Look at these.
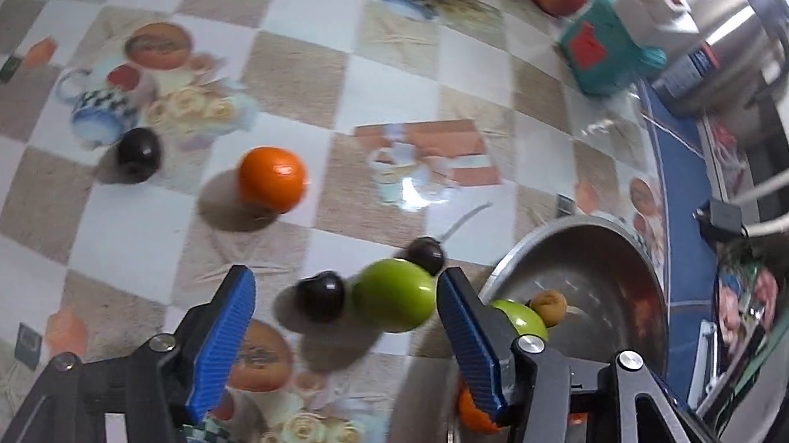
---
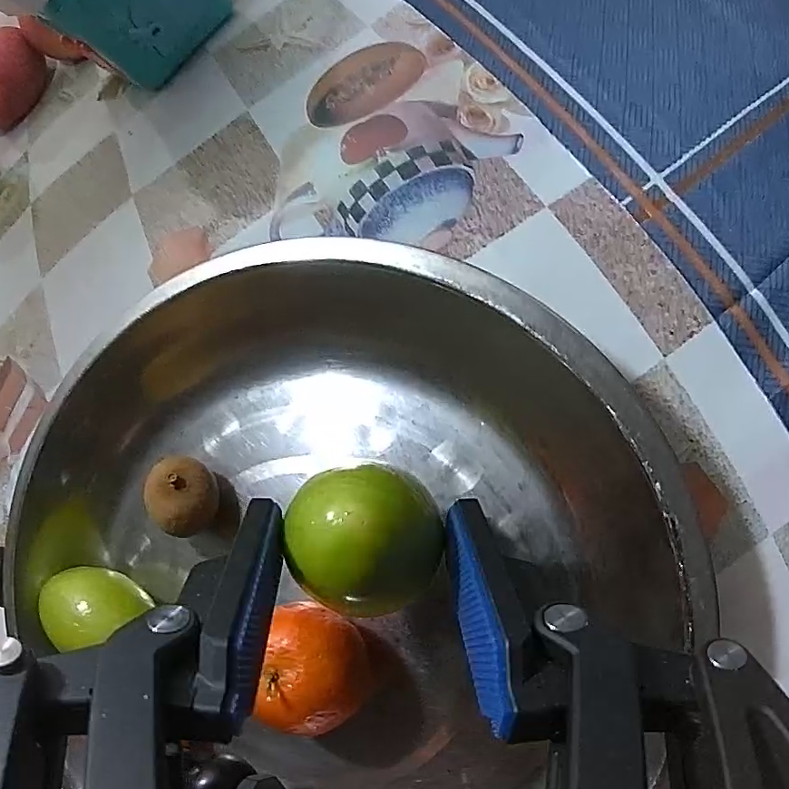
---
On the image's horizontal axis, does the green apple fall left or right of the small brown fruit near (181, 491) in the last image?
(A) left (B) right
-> (B)
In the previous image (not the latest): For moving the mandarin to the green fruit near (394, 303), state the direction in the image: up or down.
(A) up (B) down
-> (B)
